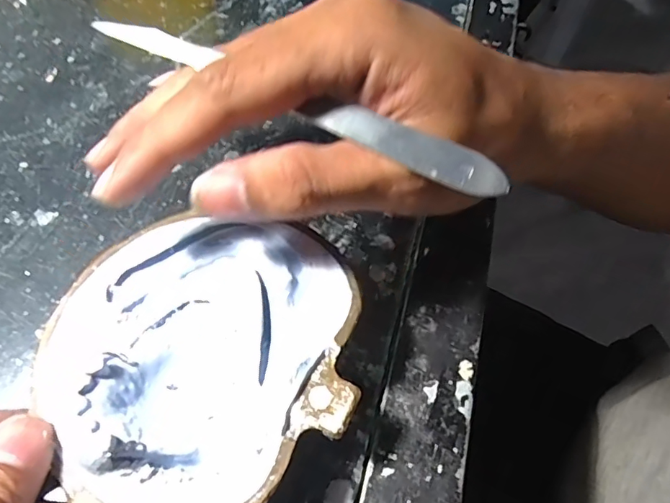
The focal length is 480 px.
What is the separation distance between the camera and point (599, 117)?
18.5 cm

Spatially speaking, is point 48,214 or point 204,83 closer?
point 204,83

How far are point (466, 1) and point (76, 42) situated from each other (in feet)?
0.815

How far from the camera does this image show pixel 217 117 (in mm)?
135

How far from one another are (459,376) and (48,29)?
29.9cm

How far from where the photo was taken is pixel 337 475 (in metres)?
0.159

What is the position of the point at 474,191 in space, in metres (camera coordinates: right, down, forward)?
(0.040, -0.017, 0.138)

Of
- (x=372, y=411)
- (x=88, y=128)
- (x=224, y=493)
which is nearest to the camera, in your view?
(x=224, y=493)

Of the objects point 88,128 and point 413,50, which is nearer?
point 413,50

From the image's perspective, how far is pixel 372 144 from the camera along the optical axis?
14.4 cm

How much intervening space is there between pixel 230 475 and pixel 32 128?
0.204m

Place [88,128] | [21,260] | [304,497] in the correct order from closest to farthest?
[304,497] < [21,260] < [88,128]

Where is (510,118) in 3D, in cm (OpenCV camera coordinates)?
(5.7, -4.3, 15.8)

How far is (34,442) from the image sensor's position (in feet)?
0.415

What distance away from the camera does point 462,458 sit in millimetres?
167

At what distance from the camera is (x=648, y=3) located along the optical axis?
6.444 feet

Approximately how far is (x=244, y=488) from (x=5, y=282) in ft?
0.442

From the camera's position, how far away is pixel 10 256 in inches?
7.92

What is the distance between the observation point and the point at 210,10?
30.7cm

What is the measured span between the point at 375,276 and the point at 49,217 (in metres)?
0.145

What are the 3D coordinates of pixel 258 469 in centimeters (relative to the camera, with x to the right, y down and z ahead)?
(-2.1, 6.1, 13.5)

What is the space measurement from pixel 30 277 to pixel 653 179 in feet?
0.957

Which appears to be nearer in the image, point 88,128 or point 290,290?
point 290,290
